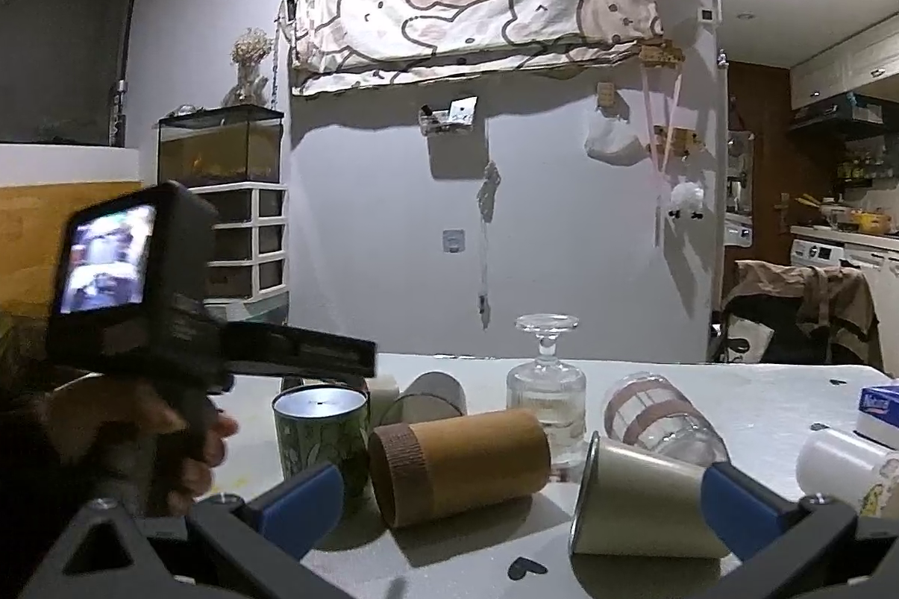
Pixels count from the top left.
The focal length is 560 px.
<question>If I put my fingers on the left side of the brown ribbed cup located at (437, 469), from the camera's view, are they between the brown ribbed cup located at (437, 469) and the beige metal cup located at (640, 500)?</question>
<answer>No.</answer>
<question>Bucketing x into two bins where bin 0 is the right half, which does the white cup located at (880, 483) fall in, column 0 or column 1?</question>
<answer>Column 0.</answer>
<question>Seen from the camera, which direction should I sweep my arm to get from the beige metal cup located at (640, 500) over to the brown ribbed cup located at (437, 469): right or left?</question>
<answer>Left.</answer>
